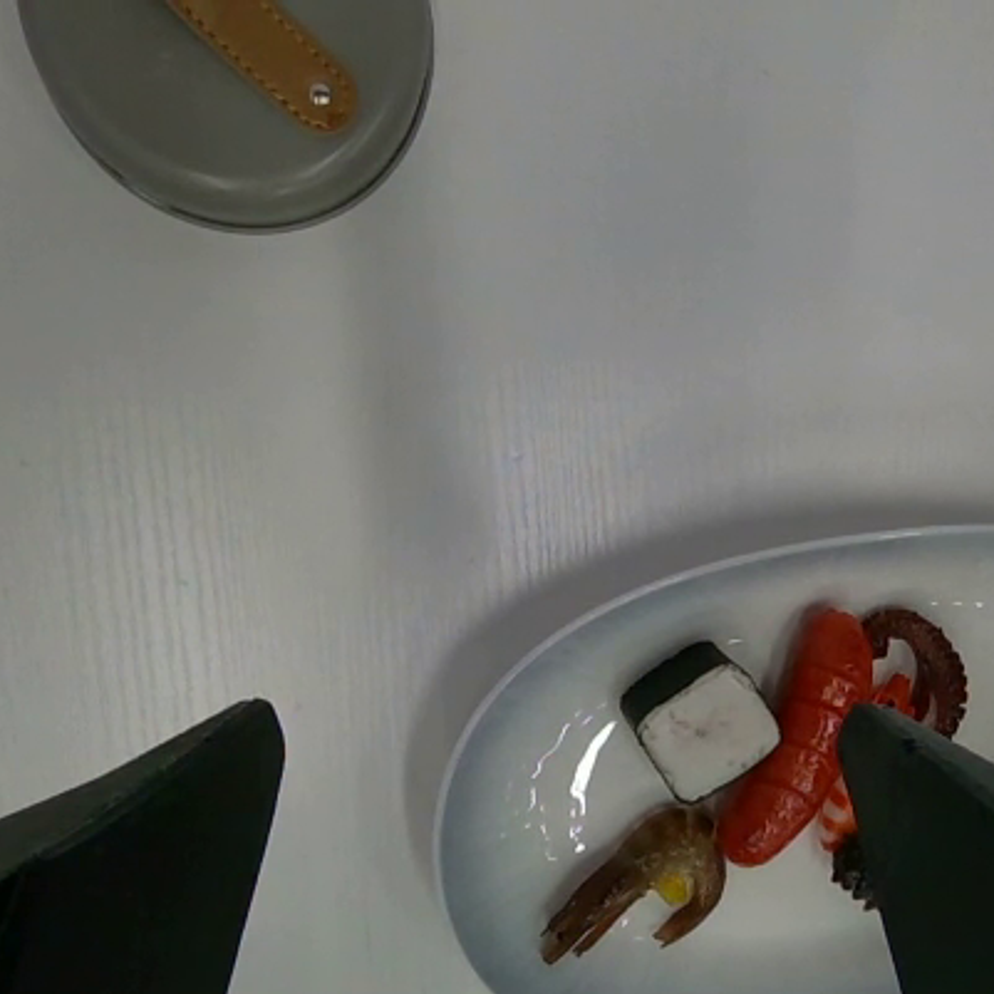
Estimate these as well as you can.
[request] Is the round grey lid at column 147, row 97 right of the gripper or left of it?
[reply] Left
[request] how far ahead along the gripper direction is the round grey lid at column 147, row 97
[reply] ~18.5 centimeters
